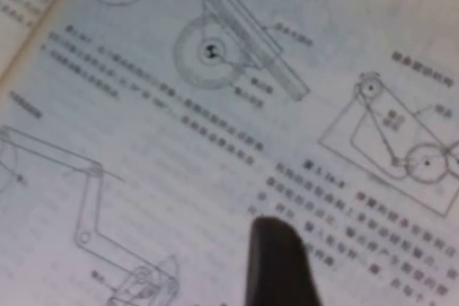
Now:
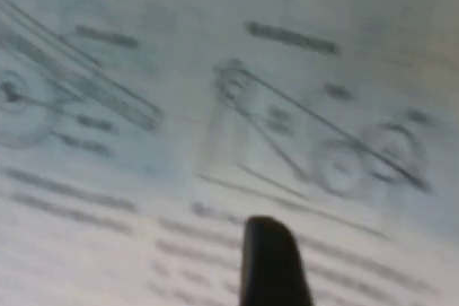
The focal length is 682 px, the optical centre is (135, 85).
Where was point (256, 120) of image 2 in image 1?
[376, 115]
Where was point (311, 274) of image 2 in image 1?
[389, 236]
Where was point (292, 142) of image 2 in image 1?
[397, 139]
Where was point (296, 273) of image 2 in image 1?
on the gripper
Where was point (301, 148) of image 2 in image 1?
[402, 144]
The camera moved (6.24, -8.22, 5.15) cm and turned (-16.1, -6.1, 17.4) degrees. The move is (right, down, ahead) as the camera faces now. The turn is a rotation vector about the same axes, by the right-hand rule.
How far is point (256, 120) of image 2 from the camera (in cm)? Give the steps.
Same point in image 1: (376, 115)
Lens distortion: small
Without the rotation = (376, 115) rotated by (16.1, 6.1, -17.4) degrees = (441, -174)
Disparity in y = -174 - 120 = -294 px
Pixels from centre = -174 - 85 = -259 px
Depth = (focal length * move down - pixels from centre * move ahead) / disparity = (682 * (-8.22) - (-259) * 5.15) / (-294) = (-5606.04 - (-1333.85)) / (-294) = -4272.19 / (-294) = 14.5 cm
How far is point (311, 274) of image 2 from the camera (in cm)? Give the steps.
Same point in image 1: (389, 236)
Lens distortion: small
Without the rotation = (389, 236) rotated by (16.1, 6.1, -17.4) degrees = (479, -50)
Disparity in y = -50 - 274 = -324 px
Pixels from centre = -50 - 85 = -135 px
Depth = (focal length * move down - pixels from centre * move ahead) / disparity = (682 * (-8.22) - (-135) * 5.15) / (-324) = (-5606.04 - (-695.25)) / (-324) = -4910.79 / (-324) = 15.2 cm
